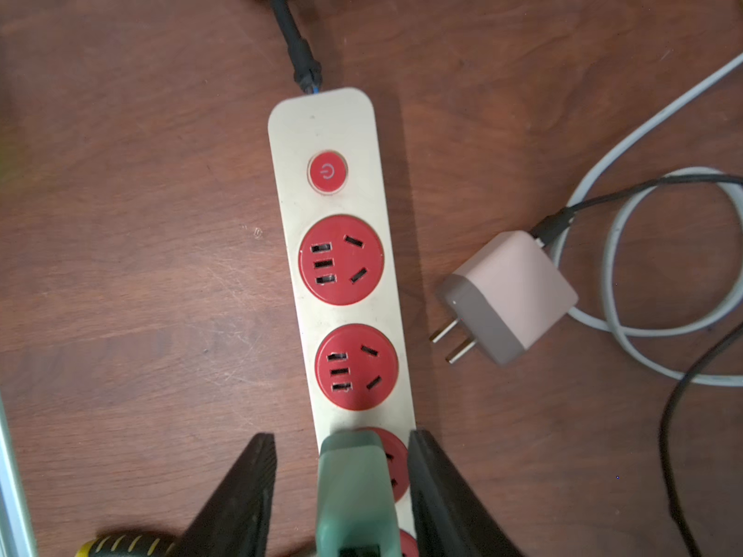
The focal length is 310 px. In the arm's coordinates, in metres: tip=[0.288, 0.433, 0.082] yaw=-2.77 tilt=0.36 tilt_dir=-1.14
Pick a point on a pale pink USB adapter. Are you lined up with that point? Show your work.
Pale pink USB adapter: pixel (505, 294)
Spot straight below the gripper: (348, 397)
Offset right in the image: about 0.065 m
Offset up in the image: about 0.039 m
Image right, in the arm's axes = (cos(yaw), sin(yaw)) = (cos(-2.77), sin(-2.77)) = (-0.932, -0.363)
Image up, in the arm's axes = (-sin(yaw), cos(yaw)) = (0.363, -0.932)
Move = offset right * image right + offset up * image up = 0.065 * (-0.932, -0.363) + 0.039 * (0.363, -0.932) = (-0.046, -0.060) m
New position = tip + move = (0.288, 0.433) + (-0.046, -0.060) = (0.242, 0.373) m
Length of the move = sqrt((-0.046)^2 + (-0.060)^2) = 0.076 m
Lined up (within 0.02 m)? 0.076 >= 0.02, so no
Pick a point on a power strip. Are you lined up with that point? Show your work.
Power strip: pixel (323, 130)
Spot straight below the gripper: (348, 397)
Offset right in the image: about -0.011 m
Offset up in the image: about 0.100 m
Image right, in the arm's axes = (cos(yaw), sin(yaw)) = (cos(-2.77), sin(-2.77)) = (-0.932, -0.363)
Image up, in the arm's axes = (-sin(yaw), cos(yaw)) = (0.363, -0.932)
Move = offset right * image right + offset up * image up = -0.011 * (-0.932, -0.363) + 0.100 * (0.363, -0.932) = (0.047, -0.089) m
New position = tip + move = (0.288, 0.433) + (0.047, -0.089) = (0.335, 0.344) m
Length of the move = sqrt(0.047^2 + (-0.089)^2) = 0.101 m
Lined up (within 0.02 m)? 0.101 >= 0.02, so no
